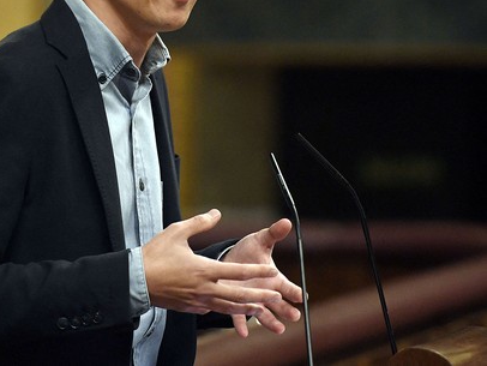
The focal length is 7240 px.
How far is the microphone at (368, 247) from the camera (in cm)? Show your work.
Edges: (299, 132), (397, 353)
Physical size parallel to the image plane ≈ 25.7 cm
Size in pixels = √((397 − 299)² + (353 − 132)²) = 242 px
Depth = focal length × physical size / size in pixels = 7240 × 25.7 / 242 = 768.9 cm
